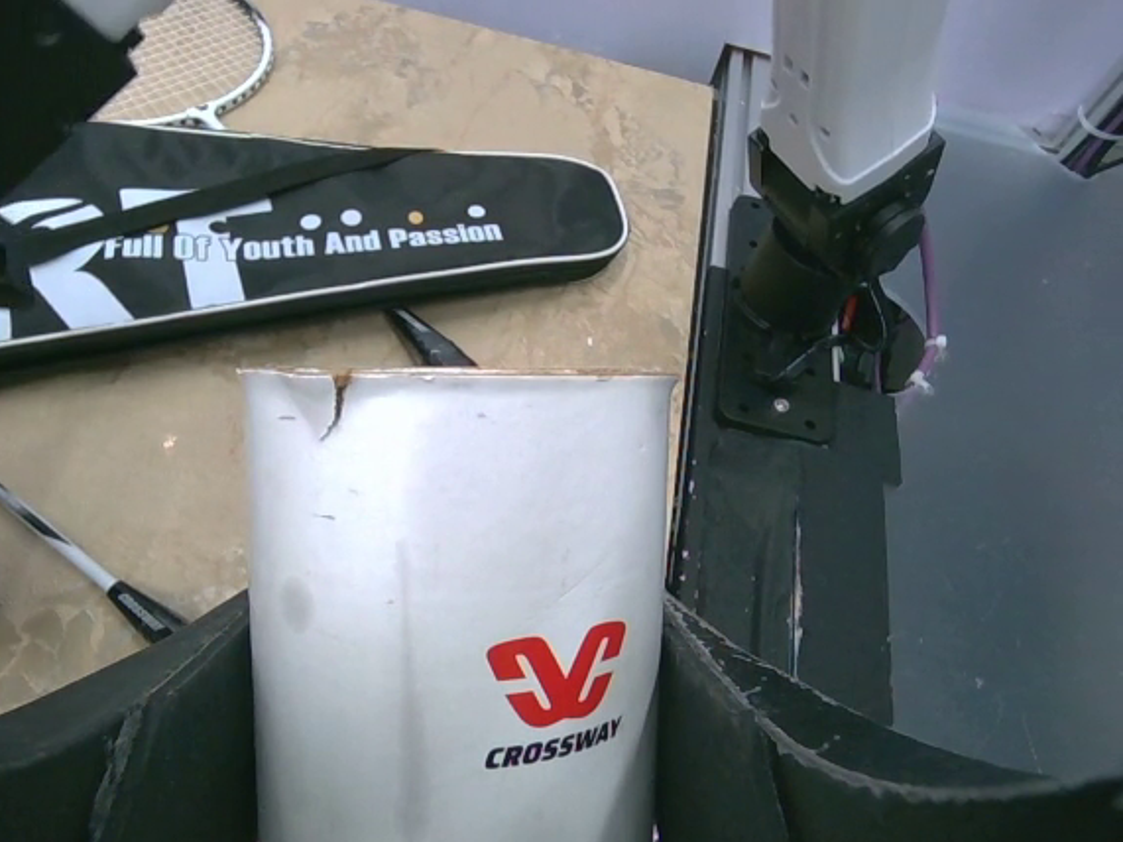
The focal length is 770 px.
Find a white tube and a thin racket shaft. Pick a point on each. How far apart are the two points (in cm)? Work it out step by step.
White tube: at (457, 561), depth ≈ 8.8 cm
Thin racket shaft: at (142, 610), depth ≈ 33.4 cm
Offset across the image ≈ 16.2 cm
Depth offset = 33.4 − 8.8 = 24.6 cm
Distance = √(offset across the image² + depth offset²) = √(16.2² + 24.6²) = 29.5 cm
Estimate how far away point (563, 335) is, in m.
0.469
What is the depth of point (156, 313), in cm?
39.9
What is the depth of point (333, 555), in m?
0.090
